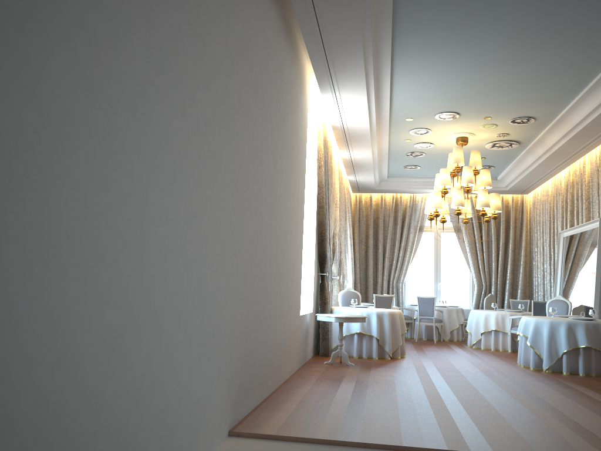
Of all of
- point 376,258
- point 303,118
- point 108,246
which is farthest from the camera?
point 376,258

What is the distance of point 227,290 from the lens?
13.3 feet

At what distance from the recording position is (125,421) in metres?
2.48

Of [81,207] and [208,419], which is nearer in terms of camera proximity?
[81,207]

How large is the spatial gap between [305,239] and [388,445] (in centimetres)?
540

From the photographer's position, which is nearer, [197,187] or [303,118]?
[197,187]

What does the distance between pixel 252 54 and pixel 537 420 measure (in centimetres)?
433

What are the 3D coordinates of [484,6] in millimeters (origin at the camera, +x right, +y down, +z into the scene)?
(2030, -2412, 5742)

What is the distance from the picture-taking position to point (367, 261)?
598 inches

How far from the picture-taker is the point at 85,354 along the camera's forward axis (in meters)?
2.14

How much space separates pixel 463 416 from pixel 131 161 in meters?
4.04

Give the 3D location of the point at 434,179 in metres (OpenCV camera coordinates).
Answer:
(3.65, -1.26, 14.24)

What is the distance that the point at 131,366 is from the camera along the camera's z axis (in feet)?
8.29

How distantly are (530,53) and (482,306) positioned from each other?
29.9 feet

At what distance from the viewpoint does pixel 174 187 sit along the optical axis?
2997mm

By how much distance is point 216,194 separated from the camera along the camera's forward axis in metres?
3.76

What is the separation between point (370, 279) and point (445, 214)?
482cm

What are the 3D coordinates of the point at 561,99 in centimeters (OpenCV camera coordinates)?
(417, -201, 832)

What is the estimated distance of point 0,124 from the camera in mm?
1642

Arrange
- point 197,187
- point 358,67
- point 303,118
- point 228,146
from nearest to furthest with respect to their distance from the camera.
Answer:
point 197,187
point 228,146
point 358,67
point 303,118

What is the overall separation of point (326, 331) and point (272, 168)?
175 inches

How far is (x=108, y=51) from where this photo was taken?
2.26m
